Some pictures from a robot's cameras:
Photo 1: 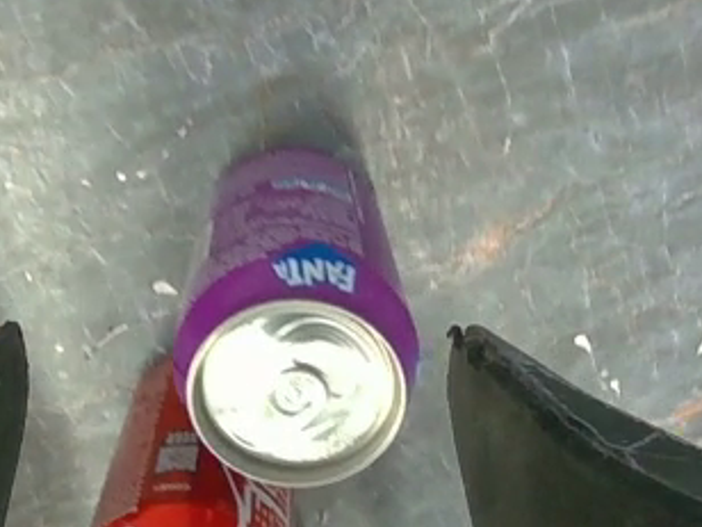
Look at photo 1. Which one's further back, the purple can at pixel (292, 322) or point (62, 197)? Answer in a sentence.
It's point (62, 197).
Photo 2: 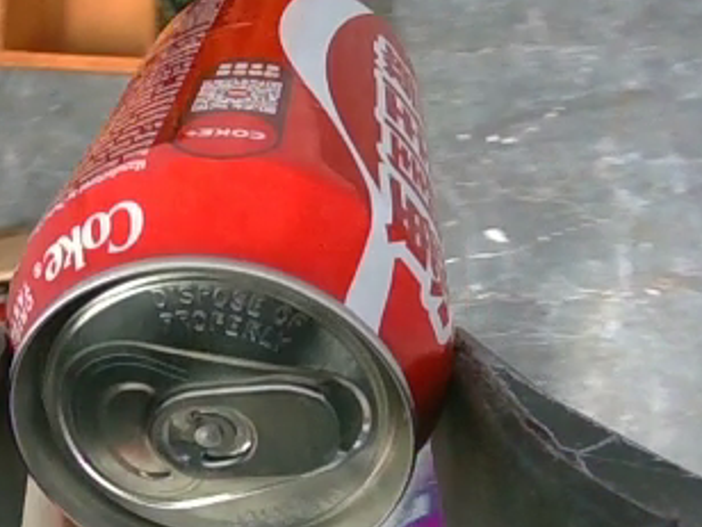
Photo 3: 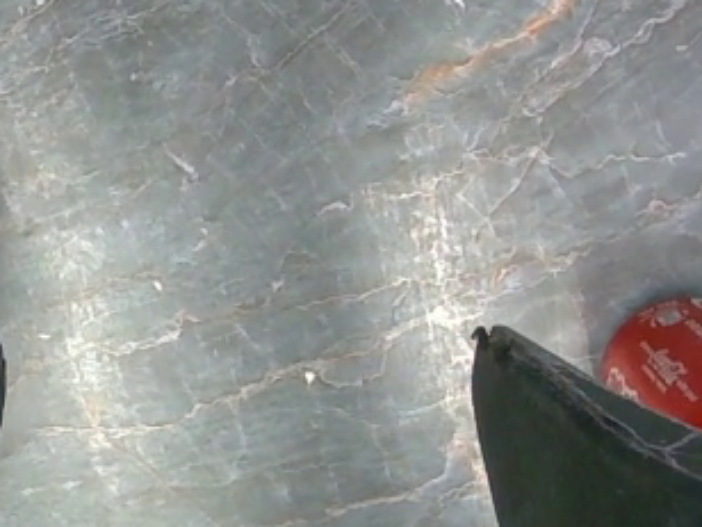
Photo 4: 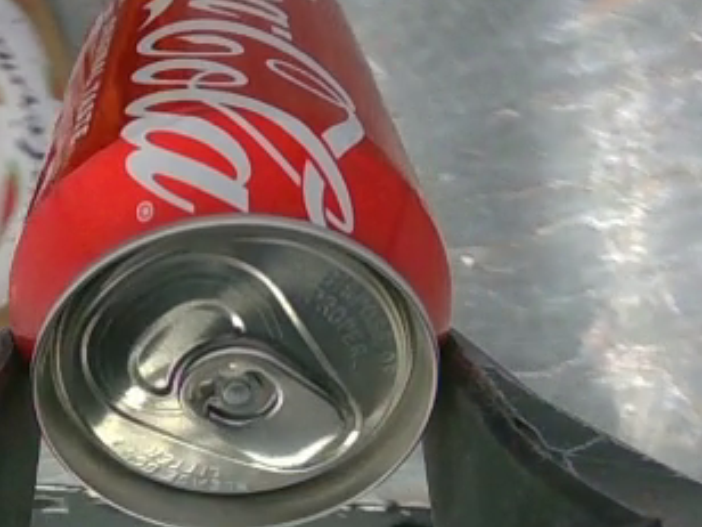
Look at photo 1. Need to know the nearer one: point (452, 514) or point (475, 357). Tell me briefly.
Closer: point (475, 357)
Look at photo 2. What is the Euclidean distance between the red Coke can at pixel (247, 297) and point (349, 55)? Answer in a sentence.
I get 6.8 cm.
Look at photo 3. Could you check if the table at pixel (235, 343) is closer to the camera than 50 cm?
yes
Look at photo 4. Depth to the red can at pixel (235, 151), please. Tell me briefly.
Estimated at 11.8 cm.
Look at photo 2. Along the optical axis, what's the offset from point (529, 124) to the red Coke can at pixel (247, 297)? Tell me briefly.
About -32.9 cm.
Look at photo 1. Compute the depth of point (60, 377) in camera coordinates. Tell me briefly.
34.7 cm.
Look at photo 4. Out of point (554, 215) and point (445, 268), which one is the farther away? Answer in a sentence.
I think point (554, 215).
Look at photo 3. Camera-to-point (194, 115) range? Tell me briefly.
Approximately 37.4 cm.
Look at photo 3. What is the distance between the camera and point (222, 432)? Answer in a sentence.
That's 40.9 cm.
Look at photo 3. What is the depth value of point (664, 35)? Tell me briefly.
36.8 cm, roughly.
